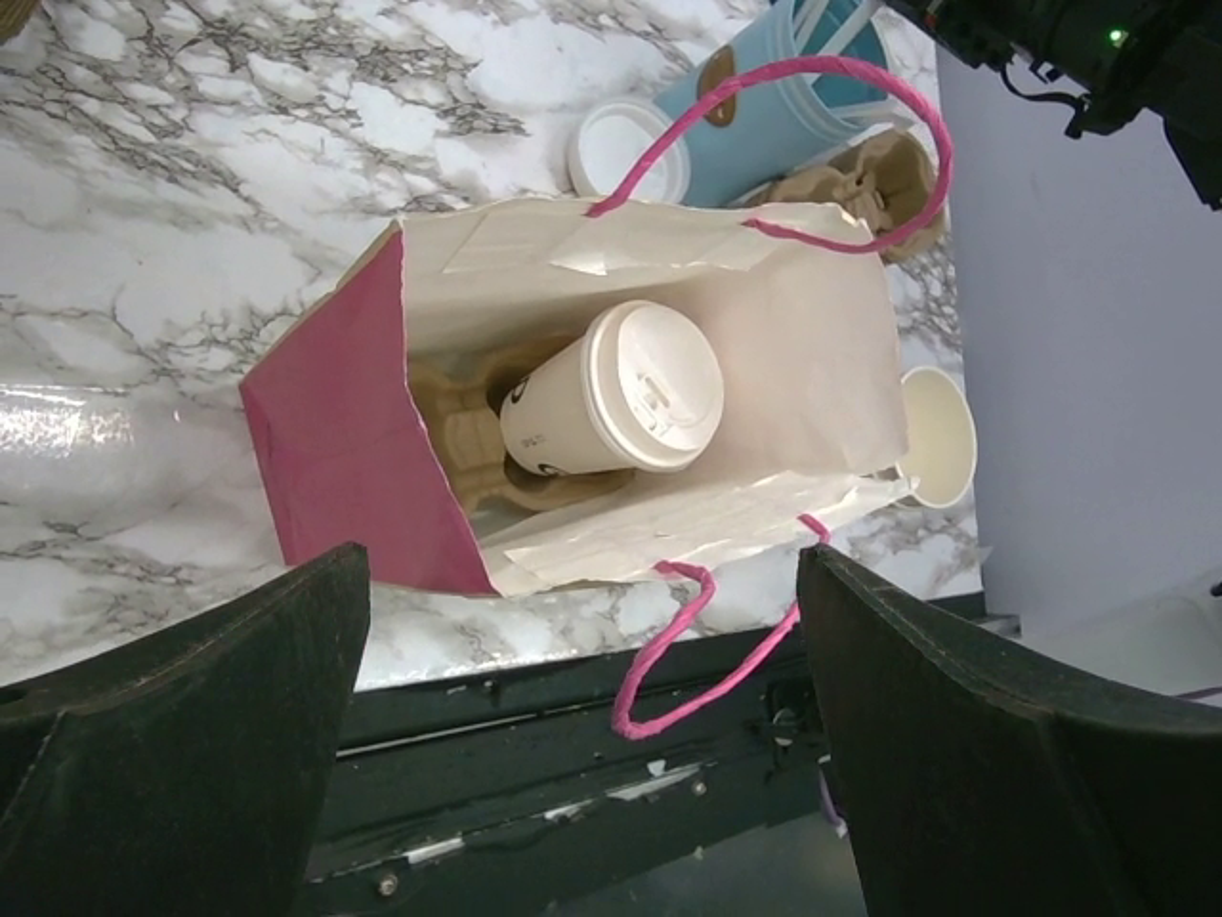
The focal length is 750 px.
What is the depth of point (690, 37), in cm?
64.5
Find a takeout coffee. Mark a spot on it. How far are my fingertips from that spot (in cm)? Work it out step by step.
Where the fingertips would meet: pixel (583, 562), depth ≈ 14.9 cm
Takeout coffee: pixel (611, 392), depth ≈ 36.0 cm
Forward = object depth - fingertip depth = 36.0 - 14.9 = 21.1 cm
Right of the fingertips ≈ 0.4 cm
Down from the fingertips ≈ -5.5 cm
Straight-line distance = √(forward² + right² + down²) = √(21.1² + 0.4² + (-5.5)²) = 21.8 cm
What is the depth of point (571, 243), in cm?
27.2
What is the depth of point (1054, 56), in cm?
41.1
